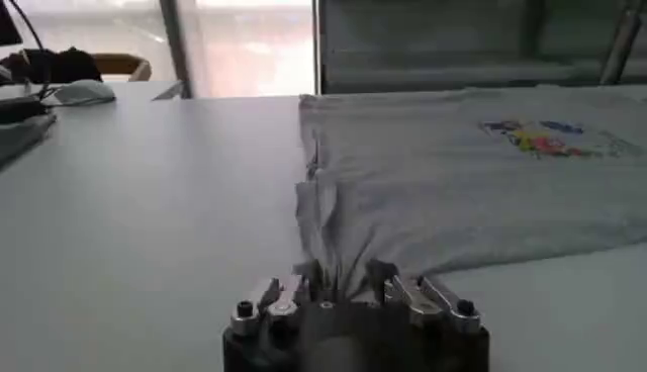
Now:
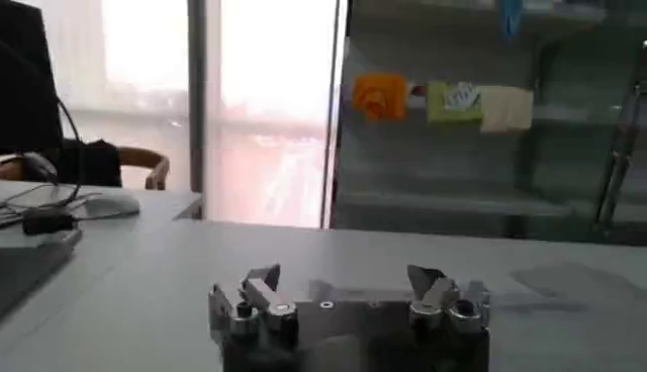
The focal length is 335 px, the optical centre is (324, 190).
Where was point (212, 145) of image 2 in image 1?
[192, 41]
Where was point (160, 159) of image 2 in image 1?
[138, 63]
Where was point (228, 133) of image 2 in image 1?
[208, 24]
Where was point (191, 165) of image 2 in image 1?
[174, 67]
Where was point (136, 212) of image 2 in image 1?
[112, 98]
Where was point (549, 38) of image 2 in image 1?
out of view
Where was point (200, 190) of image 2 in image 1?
[189, 94]
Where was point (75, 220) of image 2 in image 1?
[46, 107]
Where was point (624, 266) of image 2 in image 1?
[620, 101]
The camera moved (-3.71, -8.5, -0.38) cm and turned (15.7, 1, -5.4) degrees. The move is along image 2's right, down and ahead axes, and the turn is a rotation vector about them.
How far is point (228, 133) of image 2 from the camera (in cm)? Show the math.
Same point in image 1: (208, 24)
Lens distortion: small
Without the rotation = (208, 24) rotated by (-15.7, -1, 5.4) degrees = (223, 117)
Parallax in y = 117 - 133 = -16 px
Pixels from centre = 117 - 190 = -73 px
Depth = (focal length · move down - pixels from centre · move ahead) / parallax = (335 · (-8.5) - (-73) · (-0.38)) / (-16) = (-2847.5 - 27.74) / (-16) = -2875.24 / (-16) = 179.7 cm
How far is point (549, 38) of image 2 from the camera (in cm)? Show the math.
Same point in image 1: out of view, so can't triangulate
Estimated depth ≈ 141.4 cm
